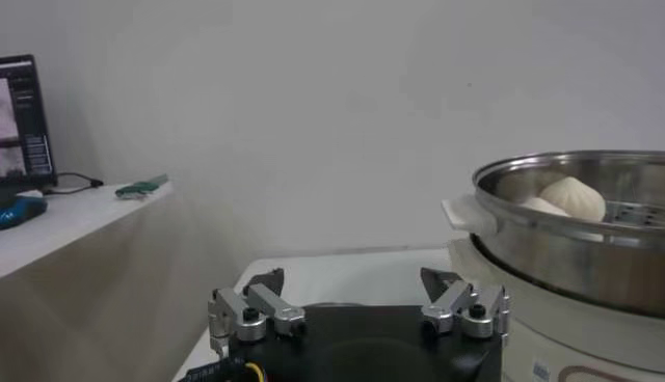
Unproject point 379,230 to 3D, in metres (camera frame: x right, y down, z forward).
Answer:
(0.094, 0.079, 0.734)

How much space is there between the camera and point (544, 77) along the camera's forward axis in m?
0.61

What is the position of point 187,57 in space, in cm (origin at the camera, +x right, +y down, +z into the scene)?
(-29.5, -27.2, 67.6)

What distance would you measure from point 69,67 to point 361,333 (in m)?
0.86

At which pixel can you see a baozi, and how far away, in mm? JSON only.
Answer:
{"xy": [574, 196], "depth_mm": 423}

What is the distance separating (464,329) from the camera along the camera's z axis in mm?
154

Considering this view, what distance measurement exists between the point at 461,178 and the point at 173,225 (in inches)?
25.39

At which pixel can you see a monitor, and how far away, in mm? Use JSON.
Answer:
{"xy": [21, 119], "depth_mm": 664}

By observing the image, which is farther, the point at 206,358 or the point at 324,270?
the point at 324,270

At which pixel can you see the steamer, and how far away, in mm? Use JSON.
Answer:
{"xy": [582, 244], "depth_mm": 269}

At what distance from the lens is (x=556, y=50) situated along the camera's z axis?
0.60 metres

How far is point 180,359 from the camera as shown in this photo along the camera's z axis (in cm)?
89.5

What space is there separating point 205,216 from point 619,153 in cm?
75.5

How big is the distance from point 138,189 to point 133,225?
11.82 inches

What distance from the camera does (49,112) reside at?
0.74 meters

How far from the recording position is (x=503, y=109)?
0.64 m

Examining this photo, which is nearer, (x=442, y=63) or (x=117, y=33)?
(x=442, y=63)

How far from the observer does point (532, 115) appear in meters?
0.63

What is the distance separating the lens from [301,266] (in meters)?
0.71
